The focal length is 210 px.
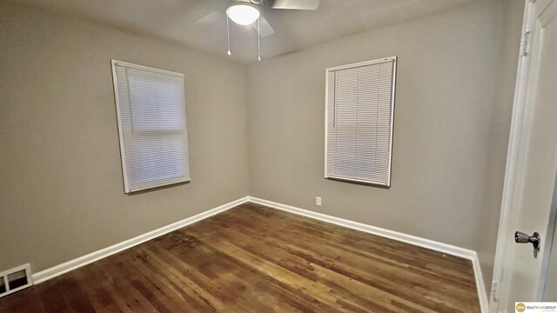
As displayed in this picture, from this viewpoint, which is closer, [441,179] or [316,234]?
[441,179]

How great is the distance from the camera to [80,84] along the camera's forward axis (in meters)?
2.15

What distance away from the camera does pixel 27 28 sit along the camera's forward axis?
185cm

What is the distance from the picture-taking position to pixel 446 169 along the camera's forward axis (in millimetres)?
2256

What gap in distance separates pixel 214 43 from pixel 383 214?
3104 mm

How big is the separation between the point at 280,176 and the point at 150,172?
1.88 metres

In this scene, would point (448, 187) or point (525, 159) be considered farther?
point (448, 187)

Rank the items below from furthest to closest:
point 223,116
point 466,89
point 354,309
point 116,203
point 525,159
point 223,116 → point 116,203 → point 466,89 → point 354,309 → point 525,159

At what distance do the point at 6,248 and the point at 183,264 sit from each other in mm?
1437

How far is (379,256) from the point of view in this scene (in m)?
2.29

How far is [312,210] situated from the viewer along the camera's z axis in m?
3.32

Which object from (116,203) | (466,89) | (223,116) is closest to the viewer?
(466,89)

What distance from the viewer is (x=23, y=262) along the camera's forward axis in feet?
6.29

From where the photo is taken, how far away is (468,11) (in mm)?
2002

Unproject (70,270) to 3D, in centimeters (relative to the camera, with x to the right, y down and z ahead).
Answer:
(-208, 114, 214)

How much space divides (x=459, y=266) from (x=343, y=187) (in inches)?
54.9

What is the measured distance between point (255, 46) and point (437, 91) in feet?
7.43

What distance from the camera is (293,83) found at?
3.24 m

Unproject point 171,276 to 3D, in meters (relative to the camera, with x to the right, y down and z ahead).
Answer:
(-1.00, 1.13, 2.02)

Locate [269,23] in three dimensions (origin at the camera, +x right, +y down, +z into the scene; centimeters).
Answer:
(-10, -141, 228)

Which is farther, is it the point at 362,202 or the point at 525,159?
the point at 362,202

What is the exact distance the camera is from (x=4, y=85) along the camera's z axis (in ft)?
5.83

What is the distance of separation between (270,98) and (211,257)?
2456mm
